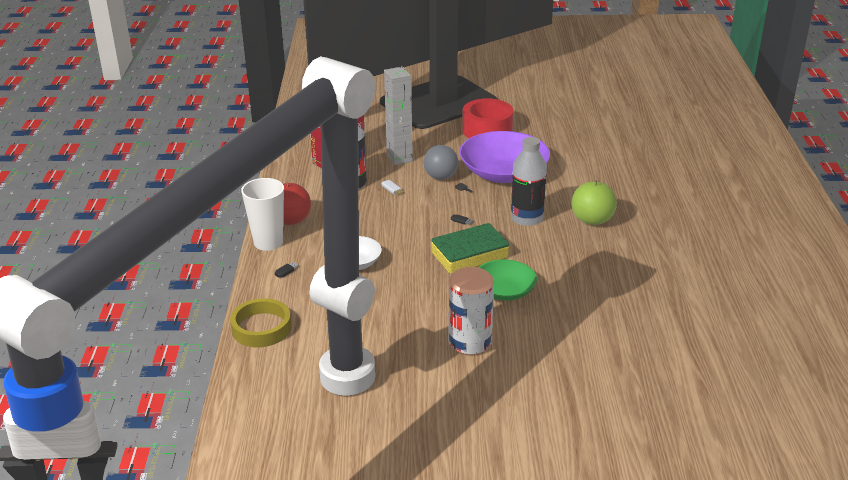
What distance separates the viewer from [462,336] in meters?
1.563

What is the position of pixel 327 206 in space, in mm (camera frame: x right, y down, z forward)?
(-125, -44, 1362)

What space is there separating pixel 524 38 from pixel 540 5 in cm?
25.5

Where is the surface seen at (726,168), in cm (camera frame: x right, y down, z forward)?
(58.9, -13.9, 204.1)

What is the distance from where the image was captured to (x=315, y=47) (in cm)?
203.1

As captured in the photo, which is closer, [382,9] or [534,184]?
[534,184]

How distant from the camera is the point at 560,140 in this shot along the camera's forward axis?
2140mm

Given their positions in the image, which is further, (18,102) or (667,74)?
(18,102)

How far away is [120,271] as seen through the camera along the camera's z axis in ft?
3.481

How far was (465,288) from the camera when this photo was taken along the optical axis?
1519 millimetres

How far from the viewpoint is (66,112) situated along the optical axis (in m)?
3.584

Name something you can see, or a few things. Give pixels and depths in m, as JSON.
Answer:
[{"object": "bottle", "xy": [528, 184], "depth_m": 1.830}, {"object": "monitor", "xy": [418, 40], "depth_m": 2.168}]

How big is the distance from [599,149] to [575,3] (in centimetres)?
242.4

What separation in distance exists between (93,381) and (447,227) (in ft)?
3.450

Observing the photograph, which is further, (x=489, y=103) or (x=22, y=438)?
(x=489, y=103)

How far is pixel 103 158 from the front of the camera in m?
3.317

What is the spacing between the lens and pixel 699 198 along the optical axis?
1.950 m

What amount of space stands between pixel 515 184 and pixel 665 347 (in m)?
0.417
